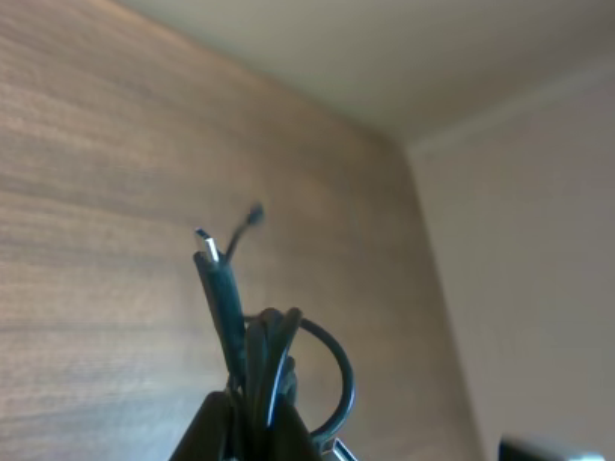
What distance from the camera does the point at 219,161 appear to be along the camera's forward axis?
0.53 metres

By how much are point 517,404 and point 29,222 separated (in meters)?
0.77

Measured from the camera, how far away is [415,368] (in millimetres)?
726

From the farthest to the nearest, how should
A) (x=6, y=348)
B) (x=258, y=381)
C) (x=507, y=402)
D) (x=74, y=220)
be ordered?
(x=507, y=402) > (x=74, y=220) > (x=6, y=348) > (x=258, y=381)

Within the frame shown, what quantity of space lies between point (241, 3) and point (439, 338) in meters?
0.59

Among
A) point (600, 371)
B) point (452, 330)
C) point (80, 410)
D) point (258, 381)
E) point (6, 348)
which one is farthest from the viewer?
point (452, 330)

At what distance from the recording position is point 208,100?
54.7 cm

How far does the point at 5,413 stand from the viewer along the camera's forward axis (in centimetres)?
28.2

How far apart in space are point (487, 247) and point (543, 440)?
307 millimetres

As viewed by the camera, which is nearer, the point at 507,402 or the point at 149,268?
the point at 149,268

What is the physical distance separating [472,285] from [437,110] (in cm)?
30.6

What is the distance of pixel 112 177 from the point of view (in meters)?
0.41

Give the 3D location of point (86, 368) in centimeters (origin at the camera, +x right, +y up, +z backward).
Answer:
(-16.0, -10.0, -33.4)

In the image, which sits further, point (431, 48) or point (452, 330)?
point (452, 330)

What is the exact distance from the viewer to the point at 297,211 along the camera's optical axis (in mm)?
615

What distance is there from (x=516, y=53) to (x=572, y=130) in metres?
0.16

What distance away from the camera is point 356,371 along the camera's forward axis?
604mm

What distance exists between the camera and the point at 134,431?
348 millimetres

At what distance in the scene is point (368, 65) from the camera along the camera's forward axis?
70.8cm

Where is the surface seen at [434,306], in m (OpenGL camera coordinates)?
(0.211, -0.129, -0.849)

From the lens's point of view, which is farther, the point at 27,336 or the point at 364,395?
the point at 364,395

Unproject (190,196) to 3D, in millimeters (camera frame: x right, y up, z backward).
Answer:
(-116, 33, -475)

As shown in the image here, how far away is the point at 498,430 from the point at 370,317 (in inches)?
13.34
